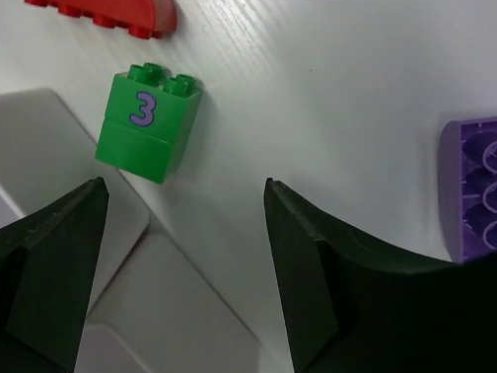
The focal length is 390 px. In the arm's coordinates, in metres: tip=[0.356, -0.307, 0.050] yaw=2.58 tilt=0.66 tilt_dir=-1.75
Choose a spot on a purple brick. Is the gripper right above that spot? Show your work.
Purple brick: pixel (475, 163)
Spot straight below the gripper: (210, 160)
Offset right in the image: about 0.106 m
Offset up in the image: about 0.012 m
Image right, in the arm's axes = (cos(yaw), sin(yaw)) = (cos(2.58), sin(2.58)) = (-0.846, 0.533)
Image up, in the arm's axes = (-sin(yaw), cos(yaw)) = (-0.533, -0.846)
Move = offset right * image right + offset up * image up = 0.106 * (-0.846, 0.533) + 0.012 * (-0.533, -0.846) = (-0.096, 0.046) m
Target = tip + move = (0.356, -0.307) + (-0.096, 0.046) = (0.260, -0.261) m
Length of the move = sqrt((-0.096)^2 + 0.046^2) = 0.106 m
Lined up (within 0.02 m)? 0.106 >= 0.02, so no
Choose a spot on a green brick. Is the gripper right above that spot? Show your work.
Green brick: pixel (153, 106)
Spot straight below the gripper: (210, 160)
Offset right in the image: about -0.016 m
Offset up in the image: about 0.031 m
Image right, in the arm's axes = (cos(yaw), sin(yaw)) = (cos(2.58), sin(2.58)) = (-0.846, 0.533)
Image up, in the arm's axes = (-sin(yaw), cos(yaw)) = (-0.533, -0.846)
Move = offset right * image right + offset up * image up = -0.016 * (-0.846, 0.533) + 0.031 * (-0.533, -0.846) = (-0.003, -0.035) m
Target = tip + move = (0.356, -0.307) + (-0.003, -0.035) = (0.353, -0.342) m
Length of the move = sqrt((-0.003)^2 + (-0.035)^2) = 0.035 m
Lined up (within 0.02 m)? 0.035 >= 0.02, so no
